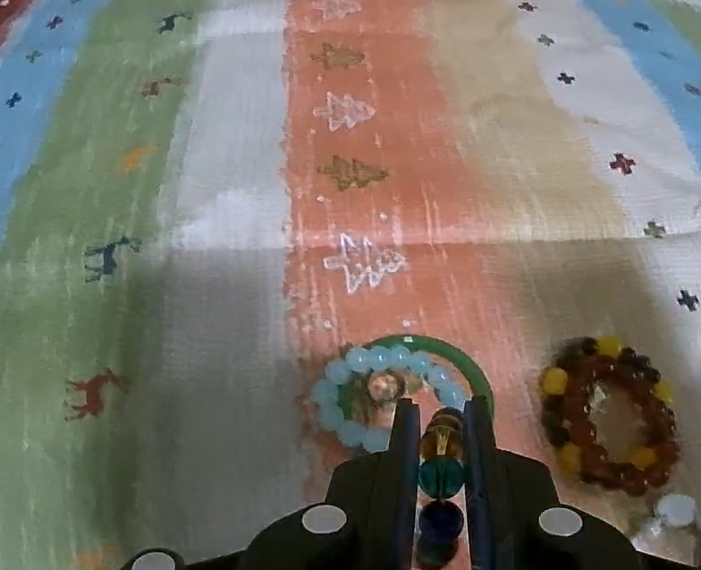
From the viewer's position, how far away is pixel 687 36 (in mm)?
498

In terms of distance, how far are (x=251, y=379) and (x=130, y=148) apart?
0.19 metres

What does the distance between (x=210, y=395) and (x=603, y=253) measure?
0.24 metres

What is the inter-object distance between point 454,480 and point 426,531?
1.3 centimetres

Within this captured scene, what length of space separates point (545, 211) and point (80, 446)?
29.4cm

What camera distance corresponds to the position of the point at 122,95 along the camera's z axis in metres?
0.37

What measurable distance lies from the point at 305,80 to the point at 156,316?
212 mm

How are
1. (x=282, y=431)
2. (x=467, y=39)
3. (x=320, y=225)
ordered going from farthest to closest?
(x=467, y=39), (x=320, y=225), (x=282, y=431)

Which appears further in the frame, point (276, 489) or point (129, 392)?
point (129, 392)

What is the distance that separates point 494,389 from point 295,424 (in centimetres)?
9.7

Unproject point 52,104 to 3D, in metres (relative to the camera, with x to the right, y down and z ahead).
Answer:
(-0.238, -0.137, 0.369)

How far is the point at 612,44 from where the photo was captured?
45.8cm

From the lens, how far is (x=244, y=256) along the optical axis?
0.968 ft

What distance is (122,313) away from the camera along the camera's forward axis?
0.888 feet

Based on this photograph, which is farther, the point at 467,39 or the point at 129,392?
the point at 467,39

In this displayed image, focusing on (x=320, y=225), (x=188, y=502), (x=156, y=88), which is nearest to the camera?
(x=188, y=502)

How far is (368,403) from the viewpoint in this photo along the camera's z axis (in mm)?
252

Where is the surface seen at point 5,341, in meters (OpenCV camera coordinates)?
(-0.191, 0.030, 0.257)

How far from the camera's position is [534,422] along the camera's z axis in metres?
0.25

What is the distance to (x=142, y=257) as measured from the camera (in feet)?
0.95

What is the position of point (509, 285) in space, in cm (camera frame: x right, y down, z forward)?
(8.7, 0.0, 29.3)

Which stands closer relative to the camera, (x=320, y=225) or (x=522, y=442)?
(x=522, y=442)

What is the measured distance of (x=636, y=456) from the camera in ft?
0.77
